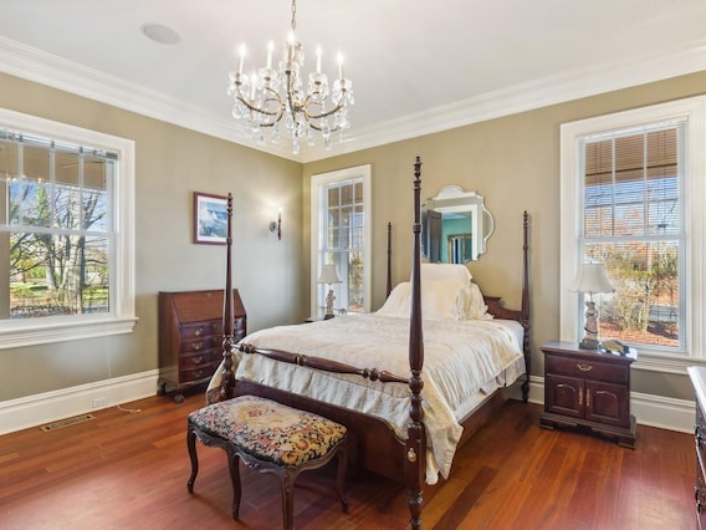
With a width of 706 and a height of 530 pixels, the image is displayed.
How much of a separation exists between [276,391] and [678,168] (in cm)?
351

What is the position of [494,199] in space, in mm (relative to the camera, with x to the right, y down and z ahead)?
(1445, -668, 3818)

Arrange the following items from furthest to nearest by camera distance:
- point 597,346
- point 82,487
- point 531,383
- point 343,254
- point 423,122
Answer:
point 343,254, point 423,122, point 531,383, point 597,346, point 82,487

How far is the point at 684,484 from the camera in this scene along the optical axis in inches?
84.9

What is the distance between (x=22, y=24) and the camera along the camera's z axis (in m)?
2.73

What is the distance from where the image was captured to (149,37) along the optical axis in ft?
9.40

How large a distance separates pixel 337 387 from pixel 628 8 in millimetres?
3056

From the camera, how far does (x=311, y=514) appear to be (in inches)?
77.9

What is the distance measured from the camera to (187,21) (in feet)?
8.70

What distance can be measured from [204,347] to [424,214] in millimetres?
2695

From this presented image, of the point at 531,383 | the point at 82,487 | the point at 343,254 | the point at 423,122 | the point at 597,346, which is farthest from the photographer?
the point at 343,254

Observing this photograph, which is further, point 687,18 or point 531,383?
point 531,383

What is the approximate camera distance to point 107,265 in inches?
144

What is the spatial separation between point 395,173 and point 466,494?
3.40 metres

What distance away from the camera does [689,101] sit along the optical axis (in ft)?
9.29

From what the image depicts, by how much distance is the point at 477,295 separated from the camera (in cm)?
367

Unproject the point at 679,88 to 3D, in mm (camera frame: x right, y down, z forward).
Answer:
(2567, -1383, 2894)

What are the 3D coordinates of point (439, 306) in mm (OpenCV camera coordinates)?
(811, 387, 3506)

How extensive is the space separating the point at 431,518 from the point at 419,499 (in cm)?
23

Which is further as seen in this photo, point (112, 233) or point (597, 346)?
point (112, 233)

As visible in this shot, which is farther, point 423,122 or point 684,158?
point 423,122

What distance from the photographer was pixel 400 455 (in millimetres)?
1928

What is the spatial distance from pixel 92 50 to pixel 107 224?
1468 millimetres
